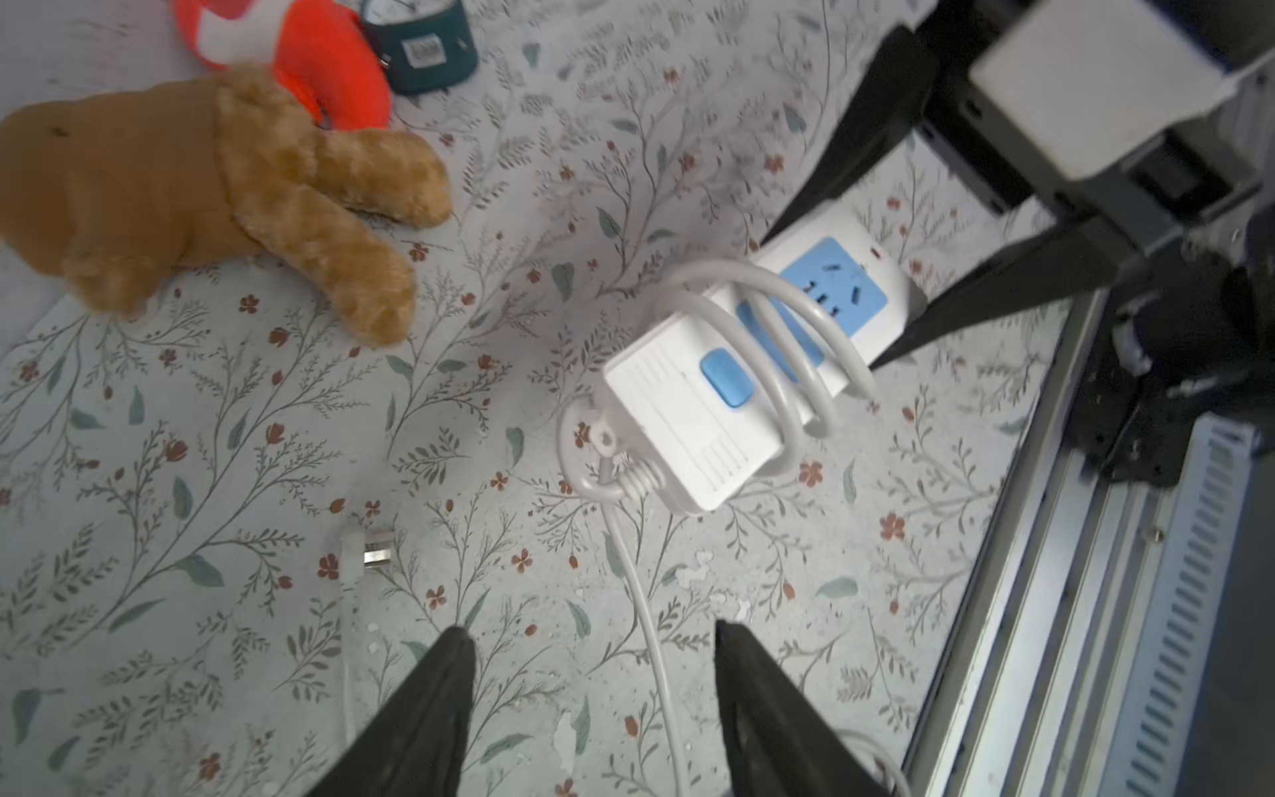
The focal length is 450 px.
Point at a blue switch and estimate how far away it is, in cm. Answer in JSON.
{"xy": [728, 377], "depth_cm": 15.8}
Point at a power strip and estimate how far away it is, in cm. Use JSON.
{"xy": [688, 413], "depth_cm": 15.4}
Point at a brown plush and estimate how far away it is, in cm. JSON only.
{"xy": [179, 175], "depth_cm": 26.8}
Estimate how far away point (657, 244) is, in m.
0.370
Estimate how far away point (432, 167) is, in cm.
34.2
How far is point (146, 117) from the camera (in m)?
0.275
